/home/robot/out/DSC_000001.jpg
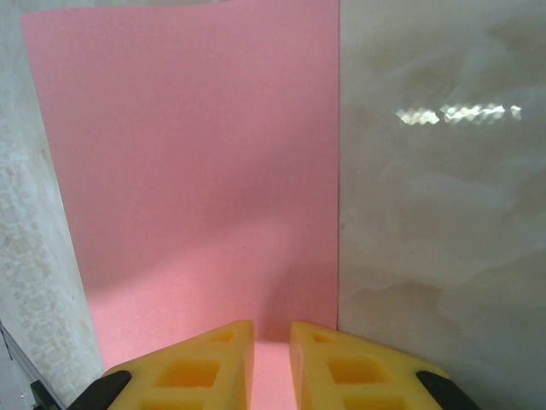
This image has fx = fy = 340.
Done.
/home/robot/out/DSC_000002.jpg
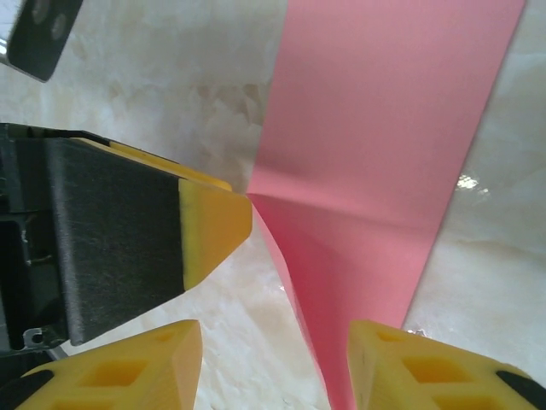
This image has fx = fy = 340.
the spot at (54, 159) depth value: 8.3 cm
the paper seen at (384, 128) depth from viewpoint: 13.7 cm
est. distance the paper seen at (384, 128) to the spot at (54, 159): 11.5 cm
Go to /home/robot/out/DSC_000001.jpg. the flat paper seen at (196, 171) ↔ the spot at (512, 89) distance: 7.5 cm
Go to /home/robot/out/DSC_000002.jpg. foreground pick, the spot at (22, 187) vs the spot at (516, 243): the spot at (22, 187)
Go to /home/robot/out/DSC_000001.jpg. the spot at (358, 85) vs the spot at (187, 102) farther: the spot at (187, 102)
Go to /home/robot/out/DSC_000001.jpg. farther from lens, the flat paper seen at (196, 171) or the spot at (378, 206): the flat paper seen at (196, 171)
